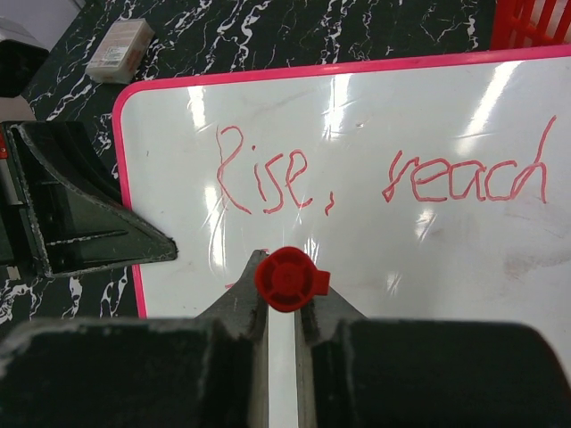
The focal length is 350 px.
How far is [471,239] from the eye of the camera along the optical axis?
0.669 feet

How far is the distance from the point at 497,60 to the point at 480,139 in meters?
0.04

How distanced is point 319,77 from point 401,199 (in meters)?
0.09

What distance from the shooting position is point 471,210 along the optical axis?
0.20 metres

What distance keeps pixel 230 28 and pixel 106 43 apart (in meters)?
0.20

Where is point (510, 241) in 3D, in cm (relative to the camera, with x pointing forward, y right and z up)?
(20.0, 12.8, -1.3)

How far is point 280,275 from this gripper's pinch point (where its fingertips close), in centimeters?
6.5

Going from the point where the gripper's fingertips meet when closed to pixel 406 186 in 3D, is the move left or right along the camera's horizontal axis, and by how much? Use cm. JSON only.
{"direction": "right", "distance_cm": 7.1}

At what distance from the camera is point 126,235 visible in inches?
9.27

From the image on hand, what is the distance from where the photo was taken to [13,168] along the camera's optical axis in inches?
8.22

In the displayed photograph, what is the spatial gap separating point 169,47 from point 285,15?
0.19 m

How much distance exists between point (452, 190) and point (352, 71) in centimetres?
9.0

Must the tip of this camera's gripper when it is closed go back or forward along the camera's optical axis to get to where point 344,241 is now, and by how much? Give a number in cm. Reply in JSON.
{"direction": "forward", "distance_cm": 7.0}

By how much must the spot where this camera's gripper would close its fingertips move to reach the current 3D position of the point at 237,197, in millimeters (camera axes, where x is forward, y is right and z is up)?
(80, -32, 33)

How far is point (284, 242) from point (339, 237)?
36 mm

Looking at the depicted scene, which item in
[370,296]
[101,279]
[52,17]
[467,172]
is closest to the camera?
[467,172]

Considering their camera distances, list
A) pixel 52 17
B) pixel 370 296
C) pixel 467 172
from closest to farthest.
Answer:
pixel 467 172, pixel 370 296, pixel 52 17

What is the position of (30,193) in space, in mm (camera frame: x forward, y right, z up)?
(212, -158, 15)

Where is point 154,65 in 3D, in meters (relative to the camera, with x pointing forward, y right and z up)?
(0.542, -0.210, 0.238)

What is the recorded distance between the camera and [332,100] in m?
0.21

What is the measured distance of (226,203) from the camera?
231 millimetres

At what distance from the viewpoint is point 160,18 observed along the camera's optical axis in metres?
0.59

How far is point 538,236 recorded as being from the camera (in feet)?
0.64

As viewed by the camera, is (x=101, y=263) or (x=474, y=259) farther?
(x=101, y=263)

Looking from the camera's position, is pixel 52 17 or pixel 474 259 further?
pixel 52 17

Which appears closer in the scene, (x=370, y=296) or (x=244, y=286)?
(x=244, y=286)

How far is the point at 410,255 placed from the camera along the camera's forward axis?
8.38 inches
